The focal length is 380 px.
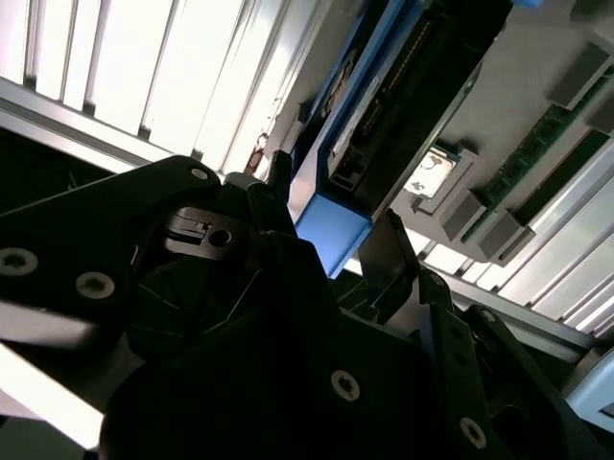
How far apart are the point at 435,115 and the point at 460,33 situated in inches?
0.84

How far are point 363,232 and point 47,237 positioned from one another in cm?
8.6

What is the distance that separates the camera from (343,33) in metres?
0.23

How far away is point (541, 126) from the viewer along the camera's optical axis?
0.815 ft

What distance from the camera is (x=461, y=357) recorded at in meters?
0.09

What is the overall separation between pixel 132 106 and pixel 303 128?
0.427ft

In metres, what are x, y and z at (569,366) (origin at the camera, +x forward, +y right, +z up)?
(0.387, 0.272, -0.143)

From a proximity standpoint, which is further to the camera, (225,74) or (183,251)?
(225,74)

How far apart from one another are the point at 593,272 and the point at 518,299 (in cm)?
6.4

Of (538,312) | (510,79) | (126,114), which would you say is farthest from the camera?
(538,312)

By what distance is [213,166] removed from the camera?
0.940 ft

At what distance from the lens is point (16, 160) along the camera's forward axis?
1.19 metres

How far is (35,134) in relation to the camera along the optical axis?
0.901 feet

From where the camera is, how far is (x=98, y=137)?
0.907 feet

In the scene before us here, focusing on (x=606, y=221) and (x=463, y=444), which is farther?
(x=606, y=221)

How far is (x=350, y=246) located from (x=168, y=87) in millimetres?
198

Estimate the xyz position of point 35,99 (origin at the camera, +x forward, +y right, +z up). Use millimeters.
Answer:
(262, -189, 90)

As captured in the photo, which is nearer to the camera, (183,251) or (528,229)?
(183,251)

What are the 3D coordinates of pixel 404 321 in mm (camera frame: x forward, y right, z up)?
(107, 28, -26)

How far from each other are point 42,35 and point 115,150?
82 millimetres

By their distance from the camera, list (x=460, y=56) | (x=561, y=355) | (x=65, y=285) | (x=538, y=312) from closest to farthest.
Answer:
(x=65, y=285) < (x=460, y=56) < (x=538, y=312) < (x=561, y=355)

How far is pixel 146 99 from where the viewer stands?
0.26m

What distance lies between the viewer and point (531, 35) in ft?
0.75
